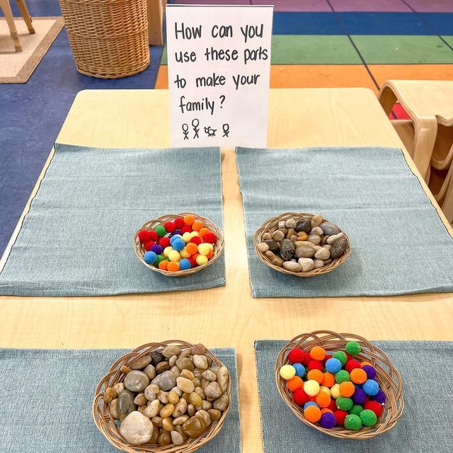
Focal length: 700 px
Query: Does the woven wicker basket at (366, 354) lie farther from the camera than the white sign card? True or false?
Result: false
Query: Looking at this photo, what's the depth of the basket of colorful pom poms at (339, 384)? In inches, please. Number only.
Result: 33
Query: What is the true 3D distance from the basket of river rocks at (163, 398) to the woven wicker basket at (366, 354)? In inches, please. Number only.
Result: 11
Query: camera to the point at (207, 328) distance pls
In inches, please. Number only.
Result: 38
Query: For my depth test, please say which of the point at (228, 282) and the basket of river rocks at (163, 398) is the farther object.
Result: point at (228, 282)
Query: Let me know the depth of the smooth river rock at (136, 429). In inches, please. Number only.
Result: 32
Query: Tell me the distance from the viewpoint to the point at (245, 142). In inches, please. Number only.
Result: 52
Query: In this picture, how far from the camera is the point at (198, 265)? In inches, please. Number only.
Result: 40
